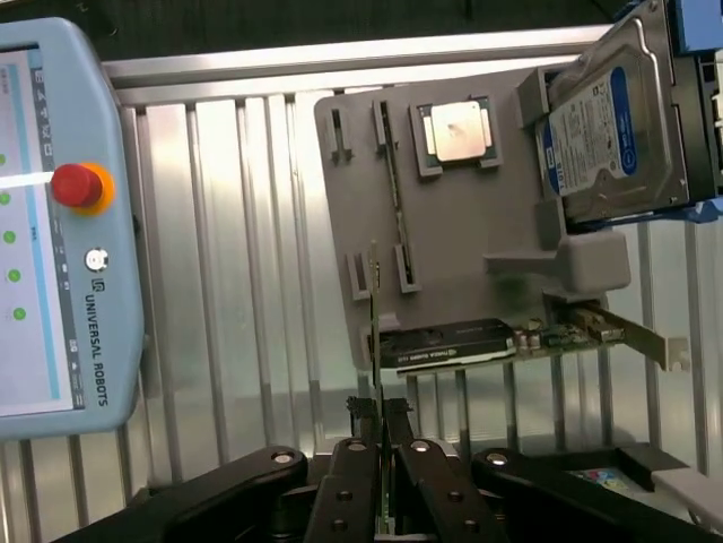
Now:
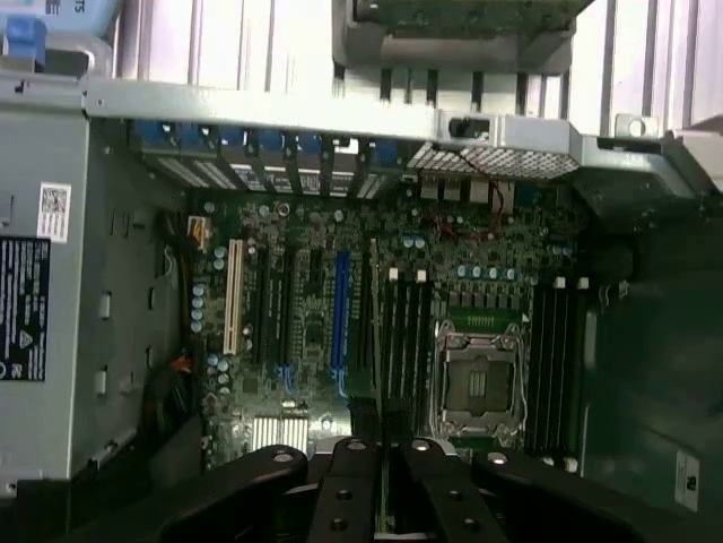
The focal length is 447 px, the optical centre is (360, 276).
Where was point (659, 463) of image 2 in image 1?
out of view
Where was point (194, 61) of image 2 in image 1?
[217, 393]
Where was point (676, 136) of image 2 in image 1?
out of view
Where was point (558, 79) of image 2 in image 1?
hidden
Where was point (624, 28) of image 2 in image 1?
[660, 266]
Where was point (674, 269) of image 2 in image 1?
out of view
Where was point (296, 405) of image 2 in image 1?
out of view
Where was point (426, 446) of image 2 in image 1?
on the gripper
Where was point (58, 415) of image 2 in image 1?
out of view
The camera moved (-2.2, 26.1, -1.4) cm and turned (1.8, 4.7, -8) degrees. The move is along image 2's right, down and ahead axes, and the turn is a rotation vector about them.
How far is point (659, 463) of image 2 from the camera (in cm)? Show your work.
Match in image 1: out of view, so can't triangulate
Depth ~ 28.8 cm
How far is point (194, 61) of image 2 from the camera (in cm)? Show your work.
Match in image 1: (217, 393)
Lens distortion: small
Without the rotation = (217, 393) rotated by (-1.8, -4.7, 8) degrees = (157, 388)
Shift in y = 388 - 61 = 327 px
Pixels from centre = 388 - 276 = 112 px
Depth = (focal length * move down - pixels from centre * move ahead) / shift = (447 * 26.1 - 112 * (-1.4)) / 327 = (11666.7 - (-156.8)) / 327 = 11823.5 / 327 = 36.2 cm
